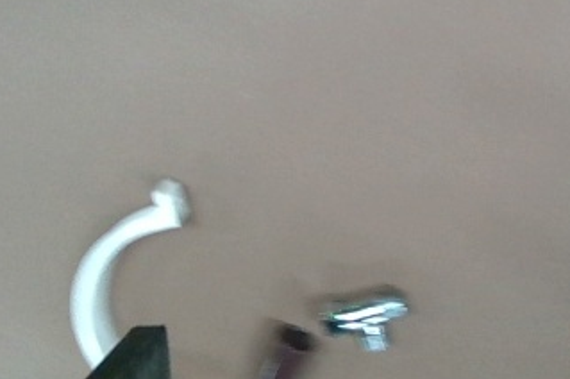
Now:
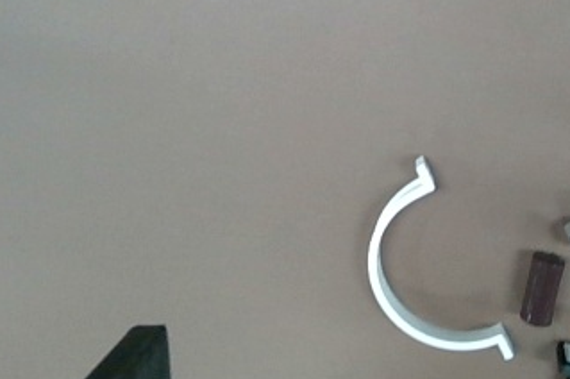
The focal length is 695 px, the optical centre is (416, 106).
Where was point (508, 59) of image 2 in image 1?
[303, 93]
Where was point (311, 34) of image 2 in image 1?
out of view
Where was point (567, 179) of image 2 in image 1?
[342, 252]
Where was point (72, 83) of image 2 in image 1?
out of view
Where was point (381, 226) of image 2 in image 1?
[105, 250]
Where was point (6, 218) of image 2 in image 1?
out of view
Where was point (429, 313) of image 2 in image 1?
hidden
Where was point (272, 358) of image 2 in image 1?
out of view
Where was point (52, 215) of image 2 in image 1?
out of view
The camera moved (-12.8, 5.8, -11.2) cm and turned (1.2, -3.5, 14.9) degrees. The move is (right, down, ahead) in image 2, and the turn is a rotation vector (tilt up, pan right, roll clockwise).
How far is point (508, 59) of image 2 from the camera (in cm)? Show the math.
Same point in image 1: (303, 93)
Lens distortion: small
With the camera's turn undone = (303, 93) rotated by (-1.2, 3.5, -14.9) degrees = (348, 131)
Parallax in x = 348 - 508 = -160 px
Pixels from centre = 348 - 416 = -68 px
Depth = (focal length × move right - pixels from centre × move ahead) / parallax = (695 × (-12.8) - (-68) × (-11.2)) / (-160) = (-8896 - 761.6) / (-160) = -9657.6 / (-160) = 60.4 cm
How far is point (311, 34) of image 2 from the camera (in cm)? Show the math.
Same point in image 1: out of view, so can't triangulate
Depth by eye ≈ 61.2 cm
